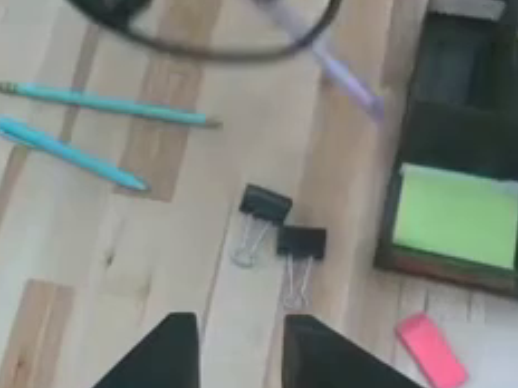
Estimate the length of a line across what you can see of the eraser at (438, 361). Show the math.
Physical size ≈ 4.9 cm
Endpoints: (409, 319), (456, 387)
Size in the image = sqrt((456 - 409)^2 + (387 - 319)^2) = 83 px
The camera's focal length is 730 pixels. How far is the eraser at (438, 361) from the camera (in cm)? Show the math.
Distance from the camera = focal length * physical size / size in the image = 730 * 4.9 / 83 = 43.1 cm
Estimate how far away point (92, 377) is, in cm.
48.7
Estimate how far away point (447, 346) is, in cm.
45.3
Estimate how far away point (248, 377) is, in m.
0.471
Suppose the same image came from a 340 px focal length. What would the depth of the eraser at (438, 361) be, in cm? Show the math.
Distance from the camera = focal length * physical size / size in the image = 340 * 4.9 / 83 = 20.1 cm
